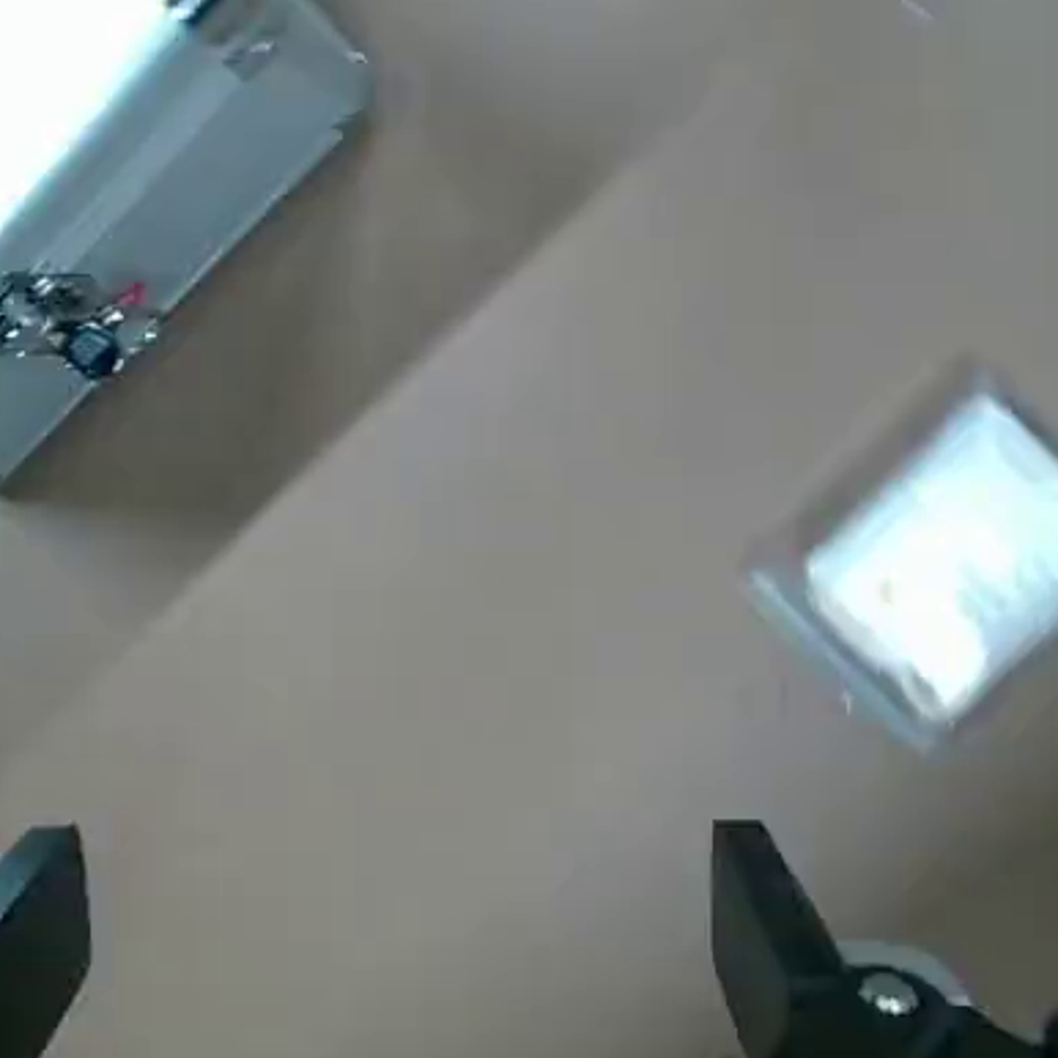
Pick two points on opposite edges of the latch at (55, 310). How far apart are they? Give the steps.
True size ≈ 2.6 cm
Edges: (45, 356), (63, 275)
Apparent size = √((63 − 45)² + (356 − 275)²) = 83 px
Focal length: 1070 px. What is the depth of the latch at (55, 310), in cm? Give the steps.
Distance = focal length × true size ÷ apparent size = 1070 × 2.6 ÷ 83 = 33.5 cm
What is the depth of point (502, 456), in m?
0.423
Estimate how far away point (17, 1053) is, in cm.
11.7
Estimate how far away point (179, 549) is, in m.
0.452
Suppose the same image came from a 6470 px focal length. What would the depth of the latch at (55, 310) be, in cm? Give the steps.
Distance = focal length × true size ÷ apparent size = 6470 × 2.6 ÷ 83 = 202.7 cm
